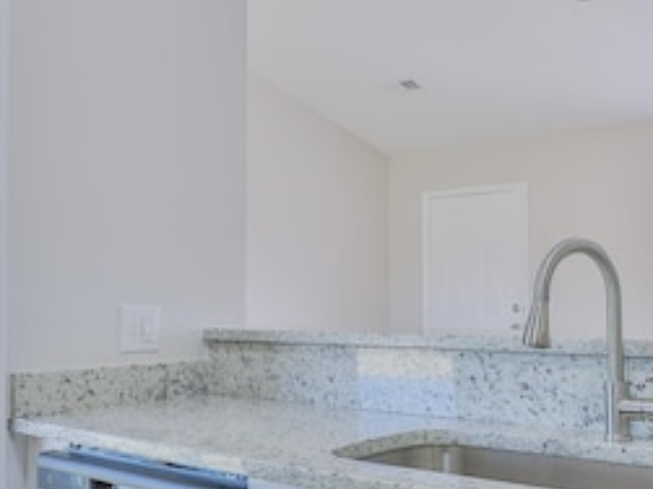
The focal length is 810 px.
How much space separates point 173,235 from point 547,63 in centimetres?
428

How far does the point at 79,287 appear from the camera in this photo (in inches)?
76.5

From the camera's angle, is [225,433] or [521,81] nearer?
[225,433]

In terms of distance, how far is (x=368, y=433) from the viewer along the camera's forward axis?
1.61 meters

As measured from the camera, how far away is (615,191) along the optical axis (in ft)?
21.8

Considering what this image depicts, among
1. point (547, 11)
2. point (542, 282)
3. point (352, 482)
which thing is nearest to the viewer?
point (352, 482)

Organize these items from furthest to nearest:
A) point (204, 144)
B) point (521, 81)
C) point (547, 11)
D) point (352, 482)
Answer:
point (521, 81) → point (547, 11) → point (204, 144) → point (352, 482)

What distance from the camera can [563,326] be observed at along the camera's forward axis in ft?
22.2

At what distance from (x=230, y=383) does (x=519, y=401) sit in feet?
2.75

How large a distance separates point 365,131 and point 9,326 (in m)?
6.06

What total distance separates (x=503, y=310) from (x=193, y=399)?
5457mm

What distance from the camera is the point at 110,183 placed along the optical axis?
203 centimetres

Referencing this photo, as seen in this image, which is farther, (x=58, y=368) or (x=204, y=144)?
(x=204, y=144)

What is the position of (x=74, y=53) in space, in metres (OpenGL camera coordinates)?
(-0.61, 0.46, -1.97)

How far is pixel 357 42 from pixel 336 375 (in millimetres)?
4390

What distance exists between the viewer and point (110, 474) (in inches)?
61.8

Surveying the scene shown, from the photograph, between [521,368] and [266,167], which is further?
[266,167]

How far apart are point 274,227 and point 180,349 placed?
189 inches

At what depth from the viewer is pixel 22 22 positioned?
1.85 meters

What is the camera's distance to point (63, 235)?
1.92 meters

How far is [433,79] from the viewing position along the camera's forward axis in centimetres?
636

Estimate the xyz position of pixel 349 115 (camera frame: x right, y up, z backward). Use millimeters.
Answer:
(204, 1146, -7349)

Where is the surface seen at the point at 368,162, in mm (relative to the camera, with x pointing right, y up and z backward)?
(396, 781, -7891)
